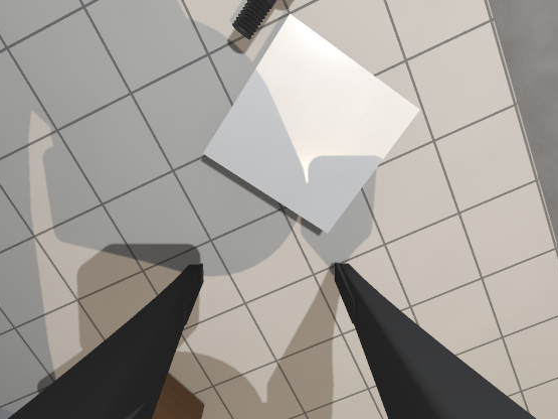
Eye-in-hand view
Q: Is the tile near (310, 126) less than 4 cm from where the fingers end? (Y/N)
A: N
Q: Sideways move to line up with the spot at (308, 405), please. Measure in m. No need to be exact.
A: Just about 0.02 m to the right.
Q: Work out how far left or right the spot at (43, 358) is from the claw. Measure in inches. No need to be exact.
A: Around 5 in to the left.
